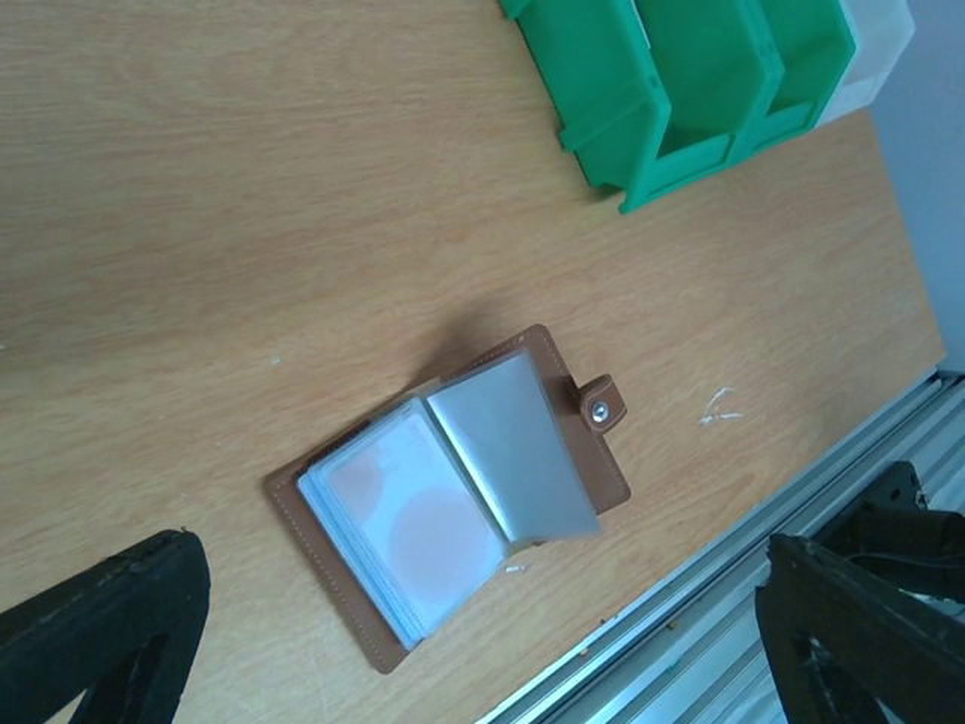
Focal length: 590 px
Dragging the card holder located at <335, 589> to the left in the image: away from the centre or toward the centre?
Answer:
away from the centre
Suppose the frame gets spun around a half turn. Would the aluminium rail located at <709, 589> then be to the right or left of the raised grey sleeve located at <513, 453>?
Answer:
left
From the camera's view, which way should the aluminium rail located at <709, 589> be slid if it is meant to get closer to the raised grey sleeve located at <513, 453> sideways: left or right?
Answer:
left
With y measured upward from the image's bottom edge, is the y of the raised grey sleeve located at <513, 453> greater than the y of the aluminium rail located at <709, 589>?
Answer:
yes
